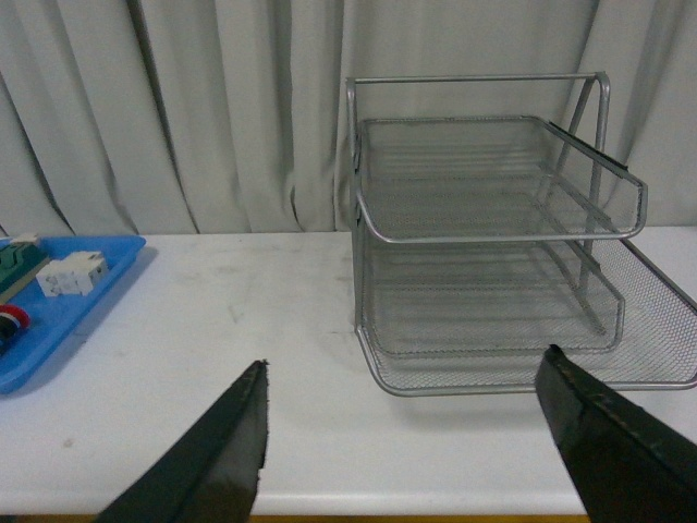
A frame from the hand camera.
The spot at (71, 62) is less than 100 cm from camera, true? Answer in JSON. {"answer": true}
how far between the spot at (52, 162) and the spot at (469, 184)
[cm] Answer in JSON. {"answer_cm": 64.8}
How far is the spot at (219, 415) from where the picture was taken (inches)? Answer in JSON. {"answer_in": 3.2}
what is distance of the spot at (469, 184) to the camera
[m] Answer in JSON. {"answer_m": 0.672}
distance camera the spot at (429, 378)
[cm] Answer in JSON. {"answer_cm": 30.5}
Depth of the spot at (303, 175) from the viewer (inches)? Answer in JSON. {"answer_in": 26.0}
